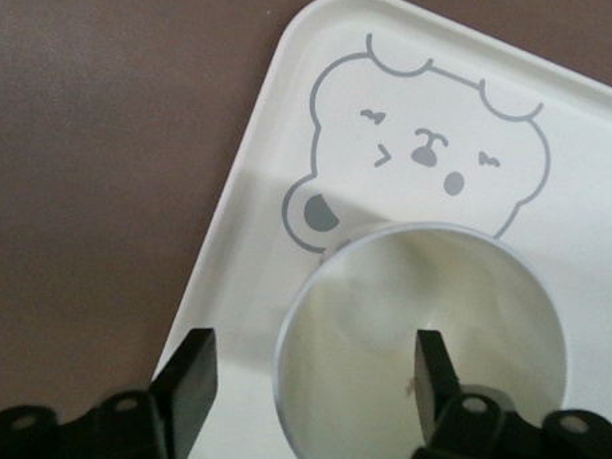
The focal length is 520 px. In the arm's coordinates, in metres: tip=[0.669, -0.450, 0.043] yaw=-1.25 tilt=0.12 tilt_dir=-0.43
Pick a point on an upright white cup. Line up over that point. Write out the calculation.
Upright white cup: pixel (363, 384)
Going straight down, the gripper lands at: (313, 357)
Gap right in the picture ≈ 0.018 m
Gap up in the picture ≈ -0.013 m
Picture right, in the arm's axes = (cos(yaw), sin(yaw)) = (cos(-1.25), sin(-1.25)) = (0.315, -0.949)
Picture up, in the arm's axes = (-sin(yaw), cos(yaw)) = (0.949, 0.315)
Move = gap right × picture right + gap up × picture up = 0.018 × (0.315, -0.949) + (-0.013) × (0.949, 0.315) = (-0.007, -0.021) m
Target = tip + move = (0.669, -0.450) + (-0.007, -0.021) = (0.662, -0.471) m
Length of the move = √((-0.007)² + (-0.021)²) = 0.022 m
Lined up before moving (within 0.02 m)? 0.022 ≥ 0.02, so no
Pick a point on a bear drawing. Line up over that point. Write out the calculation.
Bear drawing: pixel (423, 149)
Going straight down, the gripper lands at: (313, 357)
Gap right in the picture ≈ 0.047 m
Gap up in the picture ≈ 0.072 m
Picture right, in the arm's axes = (cos(yaw), sin(yaw)) = (cos(-1.25), sin(-1.25)) = (0.315, -0.949)
Picture up, in the arm's axes = (-sin(yaw), cos(yaw)) = (0.949, 0.315)
Move = gap right × picture right + gap up × picture up = 0.047 × (0.315, -0.949) + 0.072 × (0.949, 0.315) = (0.083, -0.022) m
Target = tip + move = (0.669, -0.450) + (0.083, -0.022) = (0.752, -0.472) m
Length of the move = √(0.083² + (-0.022)²) = 0.086 m
Lined up before moving (within 0.02 m)? 0.086 ≥ 0.02, so no
